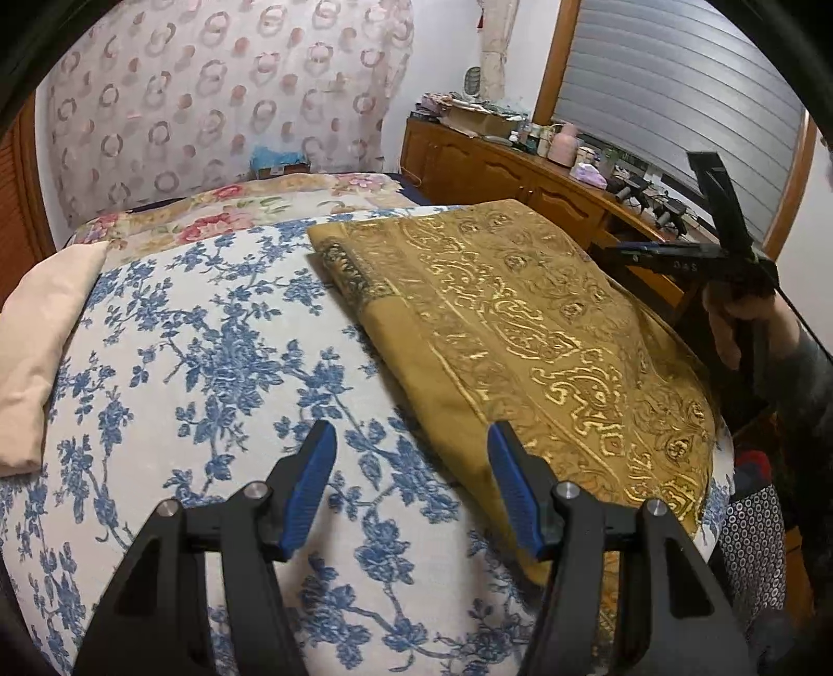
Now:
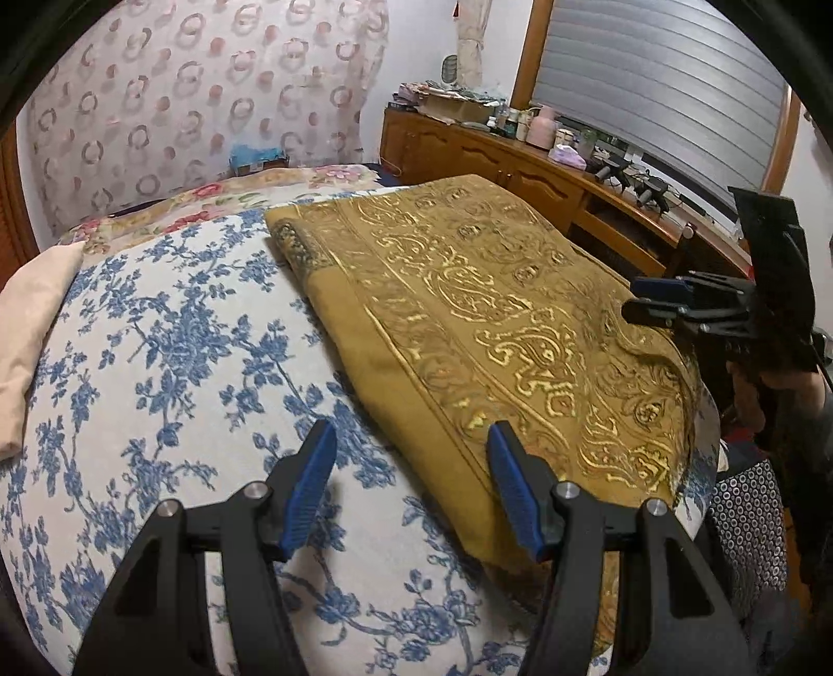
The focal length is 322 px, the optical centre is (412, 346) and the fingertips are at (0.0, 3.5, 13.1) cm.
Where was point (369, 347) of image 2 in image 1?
[436, 385]
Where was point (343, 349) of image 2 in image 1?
[408, 386]
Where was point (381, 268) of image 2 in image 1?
[435, 298]
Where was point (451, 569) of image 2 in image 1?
[509, 595]
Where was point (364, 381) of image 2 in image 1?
[433, 420]
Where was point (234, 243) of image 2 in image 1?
[274, 258]
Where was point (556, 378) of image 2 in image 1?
[607, 420]
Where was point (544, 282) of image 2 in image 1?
[590, 321]
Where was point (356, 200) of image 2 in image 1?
[401, 221]
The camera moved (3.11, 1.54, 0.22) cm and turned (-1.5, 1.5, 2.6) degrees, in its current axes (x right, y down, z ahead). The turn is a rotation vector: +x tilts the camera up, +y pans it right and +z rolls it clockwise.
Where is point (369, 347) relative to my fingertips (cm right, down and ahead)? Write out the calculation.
In image 1: (436, 385)
Lens distortion: small
With the camera's turn undone = (436, 385) rotated by (1.5, -1.5, -2.6) degrees = (429, 375)
Disparity in x = 429 − 369 = 60 px
Pixels from centre = 429 − 412 = 17 px
Depth = (focal length × move right − pixels from centre × move ahead) / disparity = (322 × 3.11 − 17 × 0.22) / 60 = (1001.42 − 3.74) / 60 = 997.68 / 60 = 16.6 cm
Right of the camera = (x − centre x) × depth / focal length = (369 − 412) × 16.6 / 322 = -2.2 cm
Down from the camera = (y − centre y) × depth / focal length = (347 − 346) × 16.6 / 322 = 0.1 cm
Offset = (right, down, depth) − fingertips = (-2.2, 0.1, 16.6) − (0.0, 3.5, 13.1) = (-2.2, -3.4, 3.5) cm
Between the fingers? no
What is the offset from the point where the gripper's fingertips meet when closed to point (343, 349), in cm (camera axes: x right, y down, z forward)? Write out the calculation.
In image 1: (408, 386)
Lens distortion: small
With the camera's turn undone = (408, 386) rotated by (1.5, -1.5, -2.6) degrees = (401, 378)
Disparity in x = 401 − 343 = 58 px
Pixels from centre = 401 − 412 = -11 px
Depth = (focal length × move right − pixels from centre × move ahead) / disparity = (322 × 3.11 − (-11) × 0.22) / 58 = (1001.42 − (-2.42)) / 58 = 1003.84 / 58 = 17.3 cm
Right of the camera = (x − centre x) × depth / focal length = (343 − 412) × 17.3 / 322 = -3.7 cm
Down from the camera = (y − centre y) × depth / focal length = (349 − 346) × 17.3 / 322 = 0.2 cm
Offset = (right, down, depth) − fingertips = (-3.7, 0.2, 17.3) − (0.0, 3.5, 13.1) = (-3.7, -3.3, 4.2) cm
Between the fingers? no
